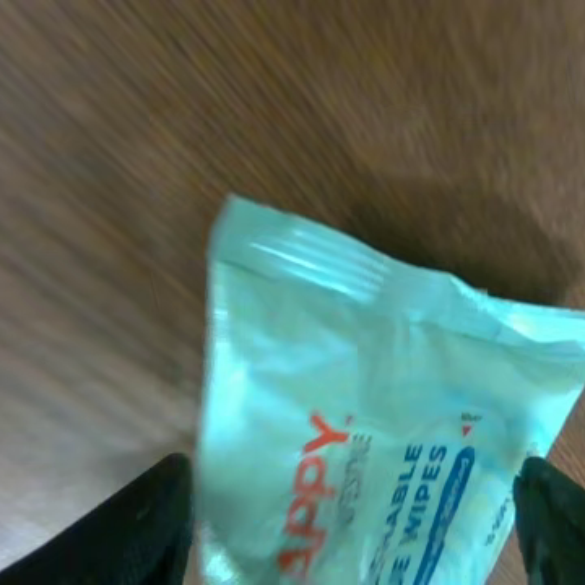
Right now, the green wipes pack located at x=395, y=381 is 0.020 m from the gripper tips.
